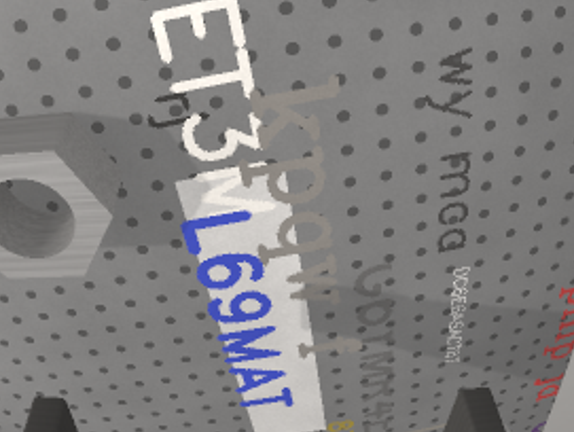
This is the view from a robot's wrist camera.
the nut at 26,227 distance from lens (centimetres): 12.4
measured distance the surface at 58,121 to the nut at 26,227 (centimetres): 2.8
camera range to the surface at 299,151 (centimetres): 12.9
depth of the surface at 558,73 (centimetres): 12.4
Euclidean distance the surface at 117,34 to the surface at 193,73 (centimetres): 1.8
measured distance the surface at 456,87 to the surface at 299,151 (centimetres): 3.8
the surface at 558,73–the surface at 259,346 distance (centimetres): 11.1
